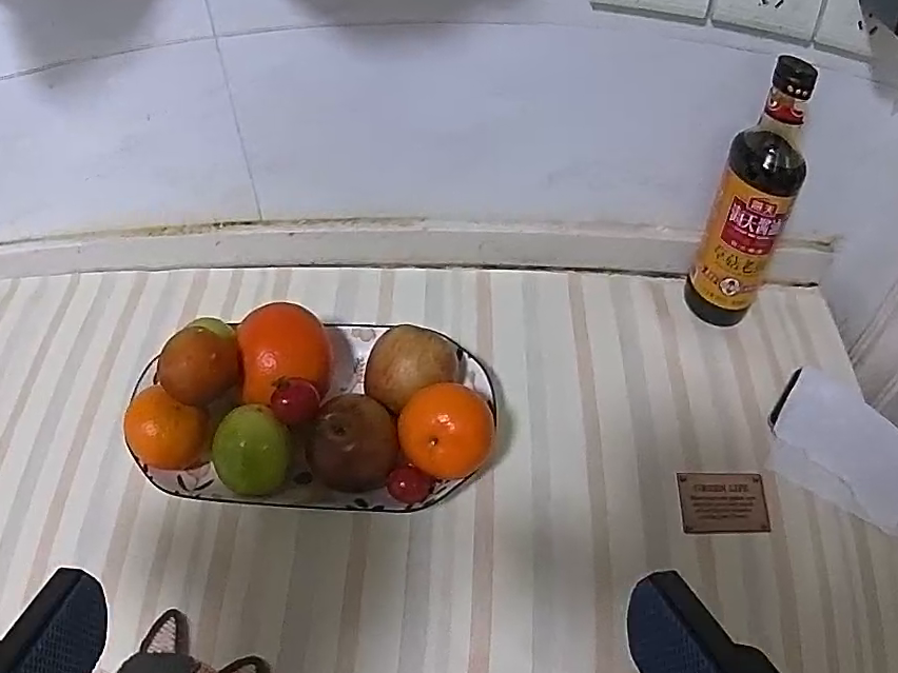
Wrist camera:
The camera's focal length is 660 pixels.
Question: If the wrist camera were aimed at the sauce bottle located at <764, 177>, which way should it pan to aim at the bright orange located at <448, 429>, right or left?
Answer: Left.

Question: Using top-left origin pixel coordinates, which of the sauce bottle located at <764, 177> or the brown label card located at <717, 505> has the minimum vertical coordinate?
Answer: The sauce bottle.

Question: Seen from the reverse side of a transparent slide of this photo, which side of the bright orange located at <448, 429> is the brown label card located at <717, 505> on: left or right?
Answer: Left.

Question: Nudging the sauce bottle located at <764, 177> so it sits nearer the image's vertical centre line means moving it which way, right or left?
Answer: Left.

